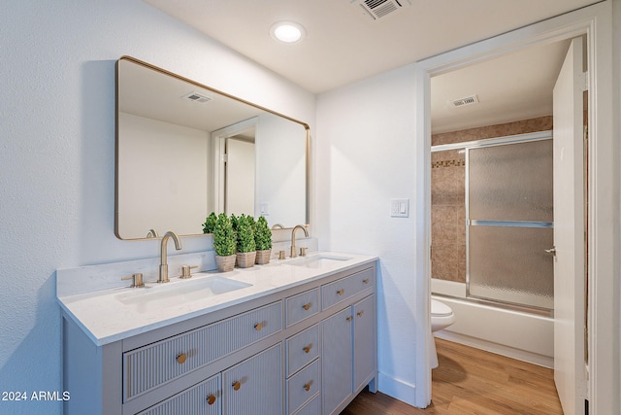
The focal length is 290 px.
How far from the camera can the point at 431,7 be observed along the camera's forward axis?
54.0 inches

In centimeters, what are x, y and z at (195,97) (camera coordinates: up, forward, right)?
(59, 155, -62)

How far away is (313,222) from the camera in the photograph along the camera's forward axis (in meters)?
2.36

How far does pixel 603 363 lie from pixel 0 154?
101 inches

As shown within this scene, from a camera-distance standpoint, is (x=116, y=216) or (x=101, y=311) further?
(x=116, y=216)

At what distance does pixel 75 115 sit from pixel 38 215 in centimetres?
41

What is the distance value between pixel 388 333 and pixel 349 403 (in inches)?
19.4

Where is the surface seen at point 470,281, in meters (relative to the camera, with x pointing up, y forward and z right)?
(-0.78, 3.07, 1.69)

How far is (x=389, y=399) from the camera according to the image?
74.3 inches

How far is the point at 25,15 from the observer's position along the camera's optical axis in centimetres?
104

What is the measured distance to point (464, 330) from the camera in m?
2.69

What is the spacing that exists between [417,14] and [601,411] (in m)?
2.04

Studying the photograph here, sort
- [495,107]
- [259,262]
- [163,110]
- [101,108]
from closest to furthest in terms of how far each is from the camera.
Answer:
[101,108] < [163,110] < [259,262] < [495,107]

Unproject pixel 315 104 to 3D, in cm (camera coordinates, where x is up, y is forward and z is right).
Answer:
(85, 240, 4)

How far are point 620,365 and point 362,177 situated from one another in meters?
1.60

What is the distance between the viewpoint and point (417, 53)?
5.84ft

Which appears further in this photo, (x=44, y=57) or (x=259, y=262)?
(x=259, y=262)

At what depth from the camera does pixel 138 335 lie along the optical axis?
828 millimetres

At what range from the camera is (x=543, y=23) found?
1.46 metres

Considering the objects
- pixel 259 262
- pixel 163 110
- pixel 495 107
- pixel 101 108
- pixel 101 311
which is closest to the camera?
pixel 101 311

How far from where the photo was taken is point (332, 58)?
5.98 feet

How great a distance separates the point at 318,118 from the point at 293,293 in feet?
5.10
